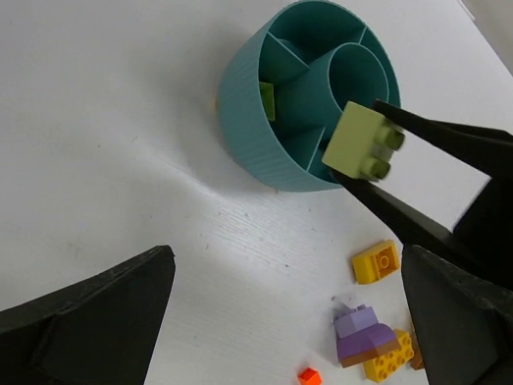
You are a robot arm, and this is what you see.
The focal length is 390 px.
**Question:** How far apart are the fingertips and the yellow brick at (x=379, y=368)?
**Answer:** 330 millimeters

**Question:** How far apart are the fingertips and the small lime green brick at (x=270, y=98)?
**Answer:** 200 millimeters

**Question:** How far apart are the fingertips and the small lime-green plastic brick at (x=366, y=139)?
**Answer:** 64 millimeters

**Question:** How far apart are the fingertips and the round teal plastic dish at (x=313, y=68)?
**Answer:** 183 millimeters

